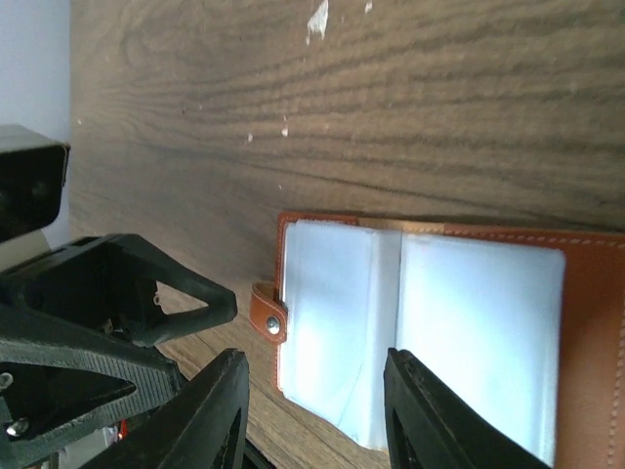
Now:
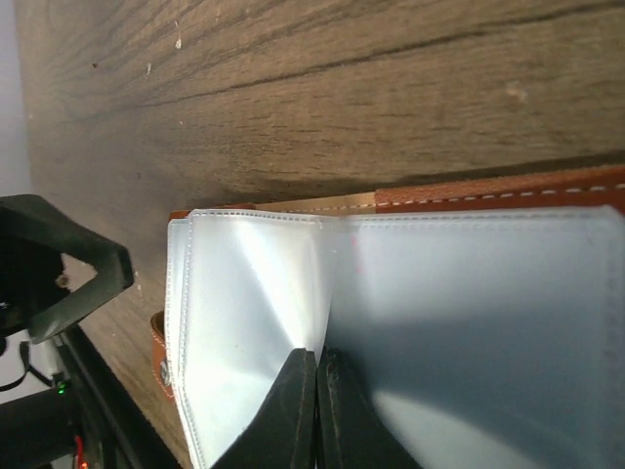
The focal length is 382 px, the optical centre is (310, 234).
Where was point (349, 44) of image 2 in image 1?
[428, 185]
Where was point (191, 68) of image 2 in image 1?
[296, 153]
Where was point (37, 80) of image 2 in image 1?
[96, 95]
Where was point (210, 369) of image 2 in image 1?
[302, 365]
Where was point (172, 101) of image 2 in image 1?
[272, 168]
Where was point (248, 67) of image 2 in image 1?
[349, 171]
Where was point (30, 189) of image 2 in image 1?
[64, 183]
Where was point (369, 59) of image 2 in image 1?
[441, 198]
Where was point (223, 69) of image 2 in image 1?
[326, 164]
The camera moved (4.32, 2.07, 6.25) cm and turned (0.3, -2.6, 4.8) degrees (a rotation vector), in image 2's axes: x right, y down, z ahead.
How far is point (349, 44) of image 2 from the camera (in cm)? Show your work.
Same point in image 1: (428, 185)
Lens distortion: small
Without the rotation = (428, 185) rotated by (-0.3, 2.6, -4.8) degrees = (443, 176)
Parallax in y = 176 - 44 = 132 px
Pixels from centre = 176 - 234 = -58 px
Depth = (focal length × move down - pixels from centre × move ahead) / parallax = (382 × 2.07 - (-58) × 6.25) / 132 = (790.74 - (-362.5)) / 132 = 1153.24 / 132 = 8.7 cm
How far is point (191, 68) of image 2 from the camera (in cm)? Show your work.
Same point in image 1: (296, 153)
Lens distortion: small
Without the rotation = (296, 153) rotated by (-0.3, 2.6, -4.8) degrees = (307, 156)
Parallax in x = 307 - 191 = 116 px
Pixels from centre = 307 - 310 = -3 px
Depth = (focal length × move right - pixels from centre × move ahead) / parallax = (382 × 4.32 - (-3) × 6.25) / 116 = (1650.24 - (-18.75)) / 116 = 1668.99 / 116 = 14.4 cm
